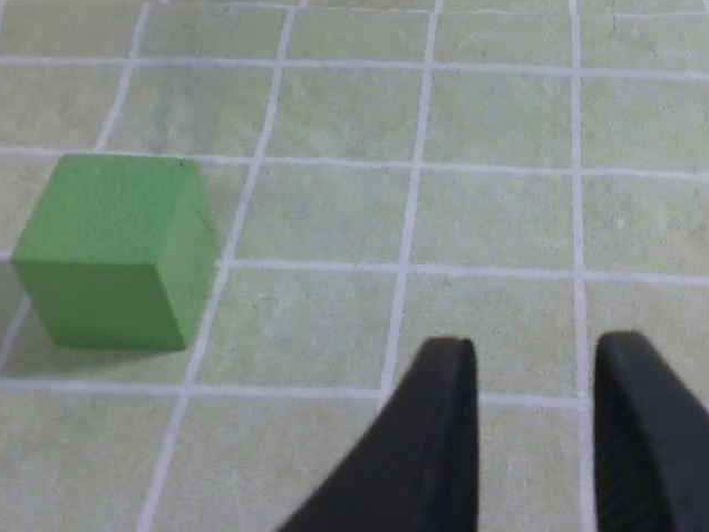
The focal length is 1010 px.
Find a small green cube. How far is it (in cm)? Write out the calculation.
Pixel: (114, 247)
Opposite edges: (15, 247), (219, 257)
Size in pixels = √((219 − 15)² + (257 − 247)²) = 204 px
True size ≈ 5.2 cm
Depth = focal length × true size / size in pixels = 1010 × 5.2 / 204 = 25.7 cm
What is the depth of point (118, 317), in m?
0.246
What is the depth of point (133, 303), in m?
0.242
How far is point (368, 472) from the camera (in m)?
0.085
